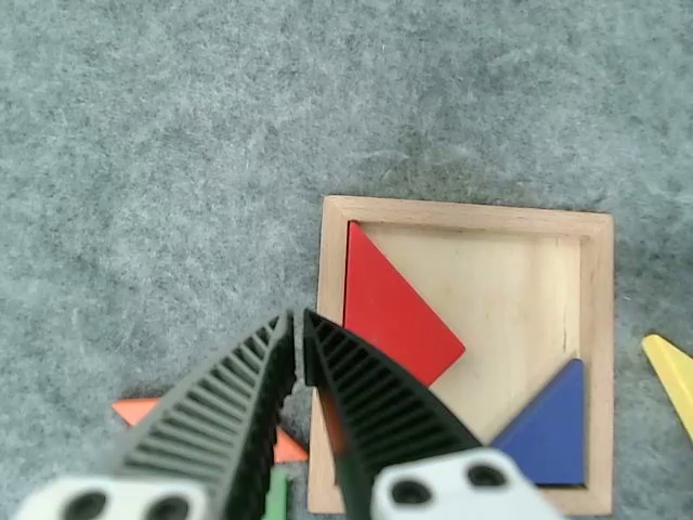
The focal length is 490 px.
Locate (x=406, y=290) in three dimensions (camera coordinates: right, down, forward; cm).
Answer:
(2.4, 1.1, 19.3)

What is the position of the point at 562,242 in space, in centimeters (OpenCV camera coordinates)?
(9.2, -0.9, 20.9)

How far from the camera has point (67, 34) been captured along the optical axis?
19.9 cm

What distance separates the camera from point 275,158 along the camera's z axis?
0.664ft

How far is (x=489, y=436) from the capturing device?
0.652 feet

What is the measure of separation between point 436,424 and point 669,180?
7.63 inches

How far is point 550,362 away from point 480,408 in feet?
0.12

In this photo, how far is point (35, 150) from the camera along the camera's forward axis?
0.636ft

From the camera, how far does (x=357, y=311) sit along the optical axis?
0.19 meters

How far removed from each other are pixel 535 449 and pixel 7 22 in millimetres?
272

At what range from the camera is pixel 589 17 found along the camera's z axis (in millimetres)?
222

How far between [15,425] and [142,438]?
0.14m

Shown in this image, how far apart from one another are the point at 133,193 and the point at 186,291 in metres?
0.04

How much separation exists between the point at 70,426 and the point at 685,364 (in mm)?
245

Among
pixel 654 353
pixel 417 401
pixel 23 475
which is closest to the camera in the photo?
pixel 417 401

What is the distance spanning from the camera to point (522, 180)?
0.21 m

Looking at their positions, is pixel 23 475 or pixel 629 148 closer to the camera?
pixel 23 475

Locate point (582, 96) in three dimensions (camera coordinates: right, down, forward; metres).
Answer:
(0.105, -0.073, 0.218)

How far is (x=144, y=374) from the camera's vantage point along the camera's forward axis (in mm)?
190

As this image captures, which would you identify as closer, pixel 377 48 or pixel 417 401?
pixel 417 401

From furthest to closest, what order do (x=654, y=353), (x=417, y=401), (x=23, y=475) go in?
1. (x=654, y=353)
2. (x=23, y=475)
3. (x=417, y=401)

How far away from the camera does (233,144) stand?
0.662 feet

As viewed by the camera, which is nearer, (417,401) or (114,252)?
(417,401)
